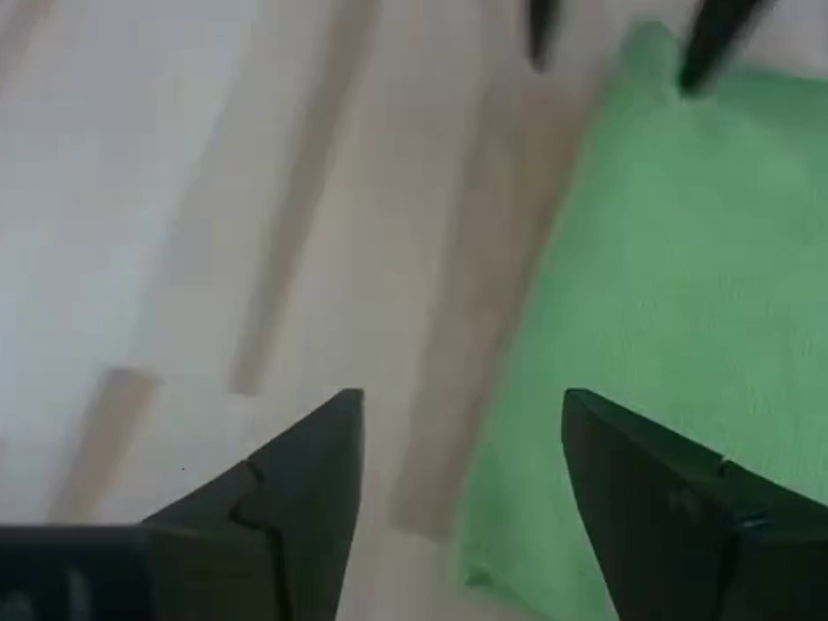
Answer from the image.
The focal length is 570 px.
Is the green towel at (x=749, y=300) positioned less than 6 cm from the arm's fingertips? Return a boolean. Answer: False
